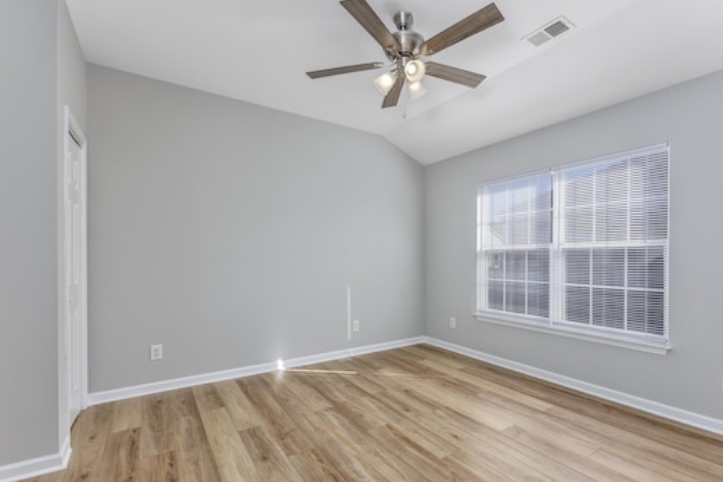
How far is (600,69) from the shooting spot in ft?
8.20

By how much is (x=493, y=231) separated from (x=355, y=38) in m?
2.47

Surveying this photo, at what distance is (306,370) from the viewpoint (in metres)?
3.55

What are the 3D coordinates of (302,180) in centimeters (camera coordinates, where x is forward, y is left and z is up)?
(386, 63, 65)

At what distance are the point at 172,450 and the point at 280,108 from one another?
3.15m

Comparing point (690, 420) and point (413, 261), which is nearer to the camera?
point (690, 420)

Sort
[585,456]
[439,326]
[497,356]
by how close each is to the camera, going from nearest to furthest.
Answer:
[585,456] → [497,356] → [439,326]

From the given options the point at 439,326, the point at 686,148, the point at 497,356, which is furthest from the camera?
the point at 439,326

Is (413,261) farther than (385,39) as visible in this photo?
Yes

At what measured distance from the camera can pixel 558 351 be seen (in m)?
3.04

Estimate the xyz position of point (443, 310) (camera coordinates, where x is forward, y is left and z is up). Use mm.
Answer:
(4387, -1109, -938)

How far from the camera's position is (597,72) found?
2.53m

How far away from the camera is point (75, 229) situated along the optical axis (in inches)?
106

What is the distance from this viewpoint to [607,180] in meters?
2.82

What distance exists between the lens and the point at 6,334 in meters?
1.96

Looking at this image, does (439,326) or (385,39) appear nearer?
(385,39)

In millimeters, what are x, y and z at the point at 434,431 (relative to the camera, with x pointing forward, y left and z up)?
(2260, -514, -1331)

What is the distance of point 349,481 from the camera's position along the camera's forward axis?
5.80ft

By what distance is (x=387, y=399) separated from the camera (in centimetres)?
279

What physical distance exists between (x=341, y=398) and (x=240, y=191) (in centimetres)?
220

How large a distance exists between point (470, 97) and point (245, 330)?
315cm

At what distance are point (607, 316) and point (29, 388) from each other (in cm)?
403

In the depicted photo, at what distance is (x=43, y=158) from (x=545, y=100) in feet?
11.8
